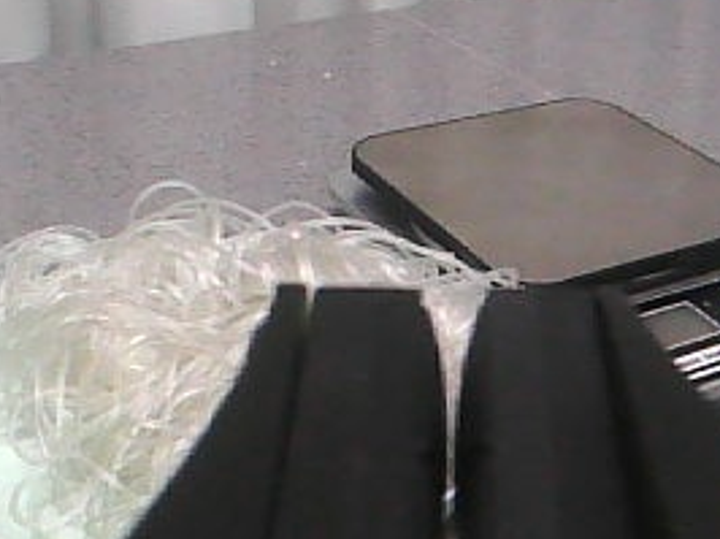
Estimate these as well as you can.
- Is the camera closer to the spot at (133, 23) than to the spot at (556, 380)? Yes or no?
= No
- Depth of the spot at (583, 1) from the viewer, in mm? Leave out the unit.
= 882
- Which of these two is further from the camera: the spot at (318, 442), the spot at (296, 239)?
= spot at (296, 239)
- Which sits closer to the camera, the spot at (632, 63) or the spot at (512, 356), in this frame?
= spot at (512, 356)
